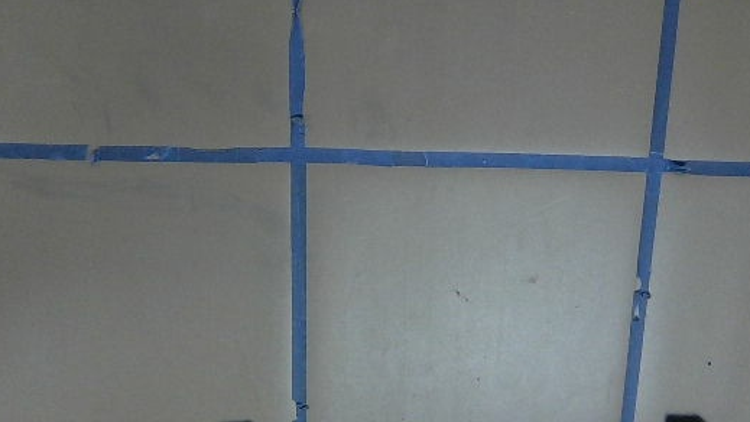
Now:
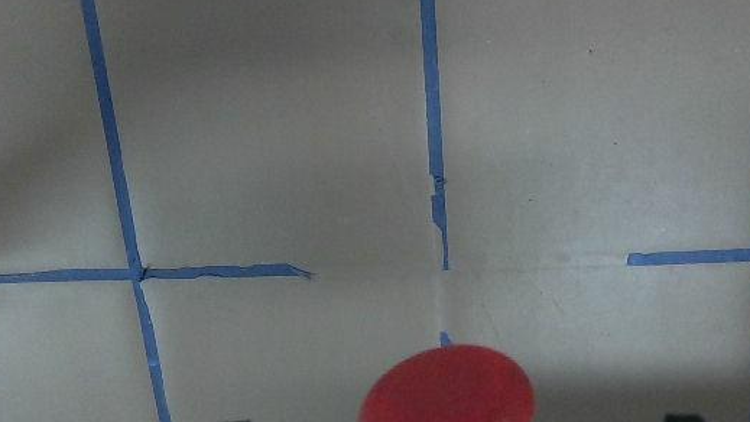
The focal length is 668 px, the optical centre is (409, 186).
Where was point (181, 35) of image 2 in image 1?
[33, 247]
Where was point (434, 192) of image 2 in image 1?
[295, 418]
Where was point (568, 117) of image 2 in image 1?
[434, 353]
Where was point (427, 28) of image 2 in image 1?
[296, 259]
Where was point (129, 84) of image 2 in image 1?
out of view
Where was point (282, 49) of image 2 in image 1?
[143, 269]
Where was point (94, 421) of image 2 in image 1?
out of view
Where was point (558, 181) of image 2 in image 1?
[421, 412]
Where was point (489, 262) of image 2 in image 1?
out of view
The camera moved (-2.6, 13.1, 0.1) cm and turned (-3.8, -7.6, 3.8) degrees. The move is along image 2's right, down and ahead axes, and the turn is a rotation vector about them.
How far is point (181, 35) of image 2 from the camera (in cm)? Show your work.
Match in image 1: (33, 247)
Lens distortion: small
Without the rotation = (33, 247) rotated by (3.8, 7.6, -3.8) degrees = (147, 220)
Disparity in y = 220 - 35 = 185 px
Pixels from centre = 220 - 186 = 34 px
Depth = (focal length × move down - pixels from centre × move ahead) / disparity = (668 × 13.1 - 34 × 0.1) / 185 = (8750.8 - 3.4) / 185 = 8747.4 / 185 = 47.3 cm
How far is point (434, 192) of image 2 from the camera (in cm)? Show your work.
Match in image 1: (295, 418)
Lens distortion: small
Without the rotation = (295, 418) rotated by (3.8, 7.6, -3.8) degrees = (400, 371)
Disparity in y = 371 - 192 = 179 px
Pixels from centre = 371 - 186 = 185 px
Depth = (focal length × move down - pixels from centre × move ahead) / disparity = (668 × 13.1 - 185 × 0.1) / 179 = (8750.8 - 18.5) / 179 = 8732.3 / 179 = 48.8 cm
